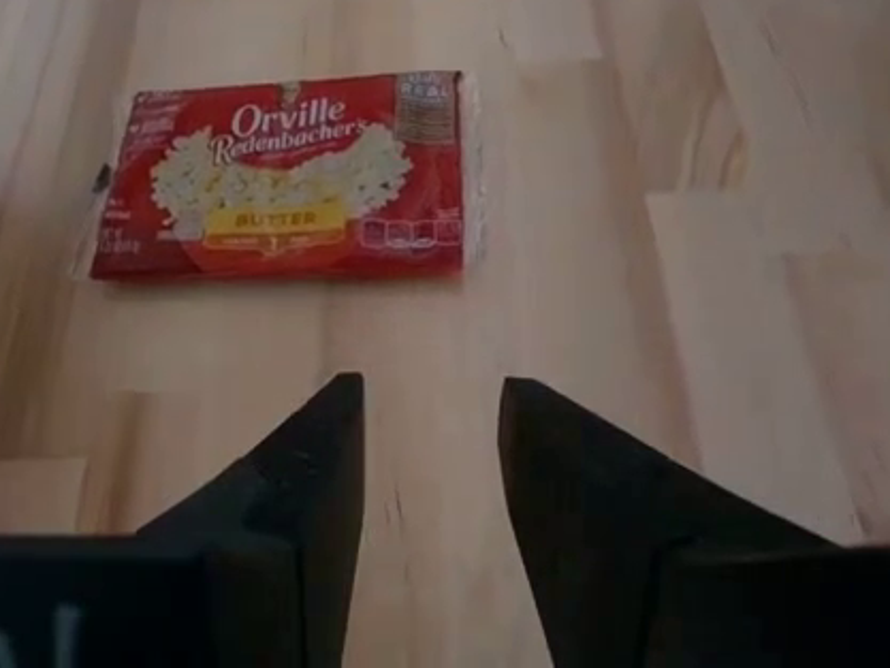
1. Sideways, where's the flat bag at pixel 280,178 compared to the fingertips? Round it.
Something like 2 inches to the left.
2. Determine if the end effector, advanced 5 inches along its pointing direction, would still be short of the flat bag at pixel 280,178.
yep
